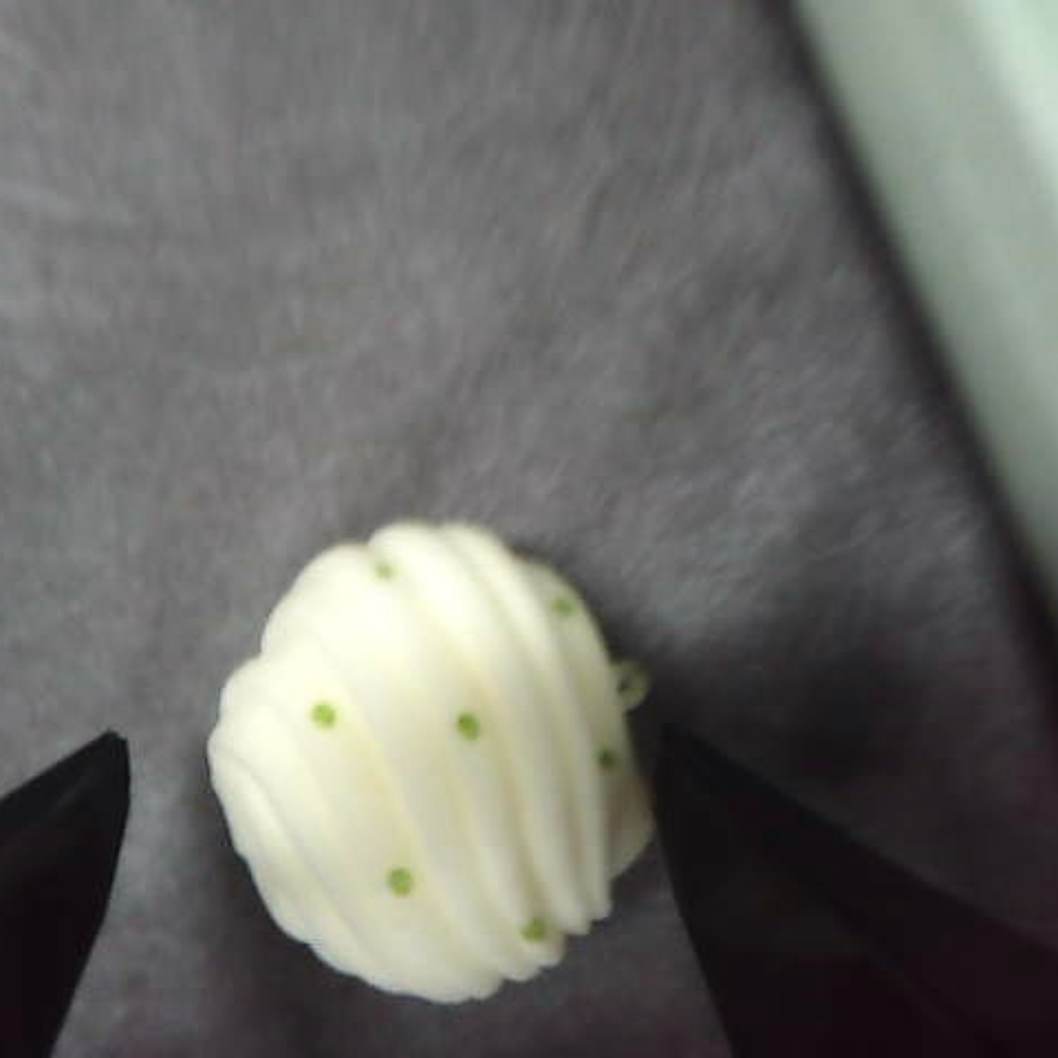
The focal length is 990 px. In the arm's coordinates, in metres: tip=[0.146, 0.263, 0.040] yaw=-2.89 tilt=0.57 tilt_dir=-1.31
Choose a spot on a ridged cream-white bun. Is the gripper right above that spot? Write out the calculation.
Ridged cream-white bun: at (428, 750)
Spot straight below the gripper: (400, 764)
Error right in the picture ≈ 0.003 m
Error up in the picture ≈ 0.002 m
Picture right, in the arm's axes = (cos(yaw), sin(yaw)) = (cos(-2.89), sin(-2.89)) = (-0.969, -0.249)
Picture up, in the arm's axes = (-sin(yaw), cos(yaw)) = (0.249, -0.969)
Move = error right × picture right + error up × picture up = 0.003 × (-0.969, -0.249) + 0.002 × (0.249, -0.969) = (-0.002, -0.003) m
Goal = tip + move = (0.146, 0.263) + (-0.002, -0.003) = (0.144, 0.260) m
Length of the move = √((-0.002)² + (-0.003)²) = 0.004 m
Lined up (within 0.02 m)? 0.004 < 0.02, so yes
